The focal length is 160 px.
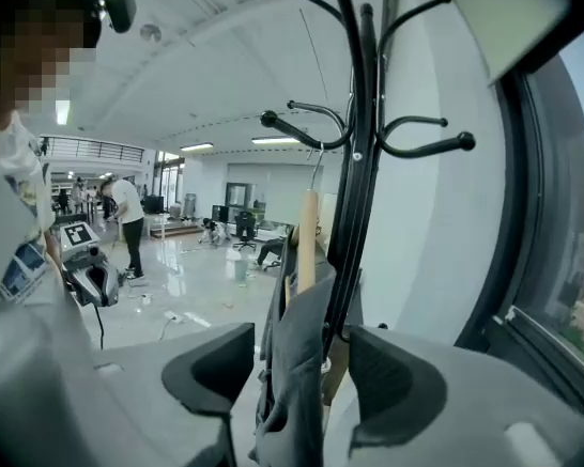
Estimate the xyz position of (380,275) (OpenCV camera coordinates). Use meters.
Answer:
(0.436, 0.204, 0.717)

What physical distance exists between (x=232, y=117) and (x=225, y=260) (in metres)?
2.906

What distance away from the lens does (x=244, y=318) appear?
5.387 feet

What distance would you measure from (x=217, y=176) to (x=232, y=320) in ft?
16.487

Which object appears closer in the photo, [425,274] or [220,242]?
[425,274]

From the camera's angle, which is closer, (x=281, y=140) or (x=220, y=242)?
(x=281, y=140)

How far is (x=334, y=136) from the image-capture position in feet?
10.249

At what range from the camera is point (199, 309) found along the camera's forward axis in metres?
1.646

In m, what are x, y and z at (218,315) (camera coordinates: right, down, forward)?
(-0.840, 0.921, 1.618)

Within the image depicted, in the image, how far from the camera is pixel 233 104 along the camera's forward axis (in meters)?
2.310

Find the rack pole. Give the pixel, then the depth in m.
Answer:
(363, 131), 0.180 m

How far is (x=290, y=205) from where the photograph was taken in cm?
470.7

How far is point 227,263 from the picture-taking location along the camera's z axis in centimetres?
308.7

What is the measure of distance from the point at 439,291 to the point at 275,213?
4.786 m

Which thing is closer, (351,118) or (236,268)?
(351,118)

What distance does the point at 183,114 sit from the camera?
254.8 cm

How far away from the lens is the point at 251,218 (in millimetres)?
3824

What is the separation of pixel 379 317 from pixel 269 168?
194.52 inches
